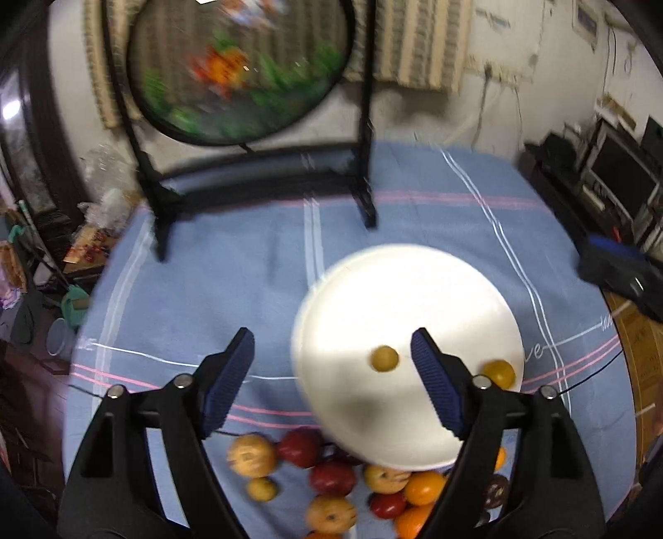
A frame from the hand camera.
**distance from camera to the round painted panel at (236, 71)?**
0.228 m.

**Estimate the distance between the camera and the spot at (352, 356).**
0.250 m.

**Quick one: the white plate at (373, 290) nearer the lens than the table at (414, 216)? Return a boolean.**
True

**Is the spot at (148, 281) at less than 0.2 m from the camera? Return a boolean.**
False

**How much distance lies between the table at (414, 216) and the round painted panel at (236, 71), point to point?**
0.334 m.

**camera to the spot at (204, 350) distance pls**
0.252 m.

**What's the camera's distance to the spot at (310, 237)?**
0.366 m.

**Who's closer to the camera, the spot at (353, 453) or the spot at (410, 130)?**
The spot at (353, 453).

